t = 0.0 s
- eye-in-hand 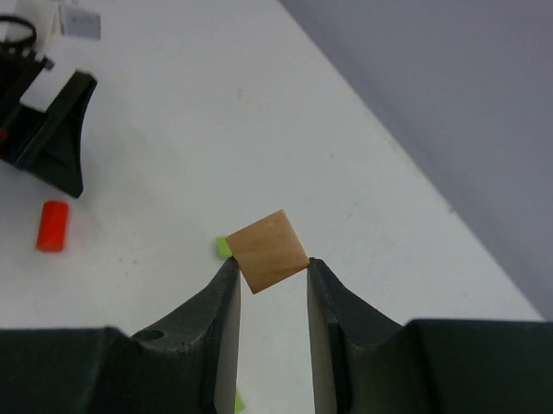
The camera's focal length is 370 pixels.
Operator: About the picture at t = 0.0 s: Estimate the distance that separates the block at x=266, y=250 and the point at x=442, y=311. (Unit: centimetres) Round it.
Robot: 47
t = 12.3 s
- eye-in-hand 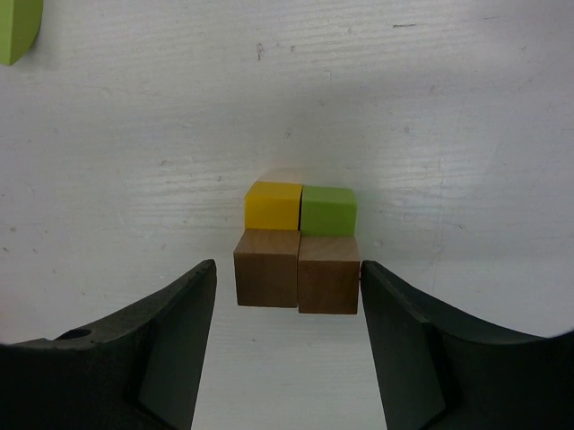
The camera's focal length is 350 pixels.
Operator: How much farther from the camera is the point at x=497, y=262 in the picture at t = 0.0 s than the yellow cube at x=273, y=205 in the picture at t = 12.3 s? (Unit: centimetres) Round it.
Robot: 45
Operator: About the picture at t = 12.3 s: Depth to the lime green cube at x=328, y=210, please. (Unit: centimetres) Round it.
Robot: 15
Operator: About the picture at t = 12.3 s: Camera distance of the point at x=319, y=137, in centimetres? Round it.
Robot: 16
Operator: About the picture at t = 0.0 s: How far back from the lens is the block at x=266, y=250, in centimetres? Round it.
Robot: 13
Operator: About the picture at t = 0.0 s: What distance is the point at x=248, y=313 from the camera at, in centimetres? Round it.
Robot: 42
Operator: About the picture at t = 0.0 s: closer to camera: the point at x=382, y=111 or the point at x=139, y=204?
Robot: point at x=139, y=204
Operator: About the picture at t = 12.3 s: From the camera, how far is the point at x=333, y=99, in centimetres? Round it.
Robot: 16
